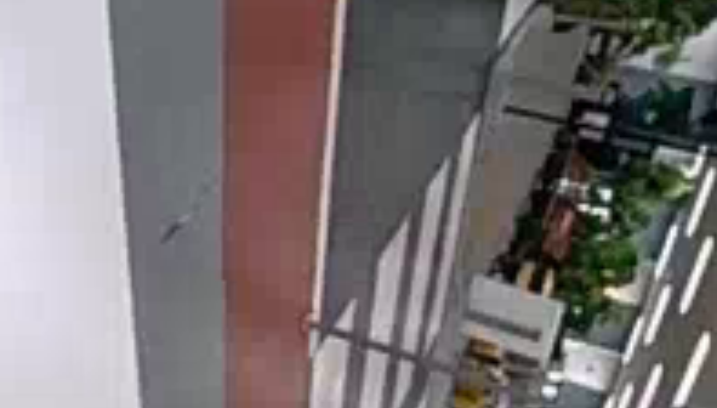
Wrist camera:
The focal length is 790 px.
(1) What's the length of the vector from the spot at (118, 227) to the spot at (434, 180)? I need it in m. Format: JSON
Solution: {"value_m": 5.19}
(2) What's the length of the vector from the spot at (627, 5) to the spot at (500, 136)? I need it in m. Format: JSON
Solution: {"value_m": 2.04}
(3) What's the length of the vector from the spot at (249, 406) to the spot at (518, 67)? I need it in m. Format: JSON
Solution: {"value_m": 5.26}
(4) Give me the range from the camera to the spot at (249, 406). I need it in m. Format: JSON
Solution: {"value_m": 3.17}
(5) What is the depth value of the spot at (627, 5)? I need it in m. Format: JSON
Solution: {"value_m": 8.45}
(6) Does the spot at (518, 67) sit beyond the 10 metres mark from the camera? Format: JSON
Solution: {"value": false}
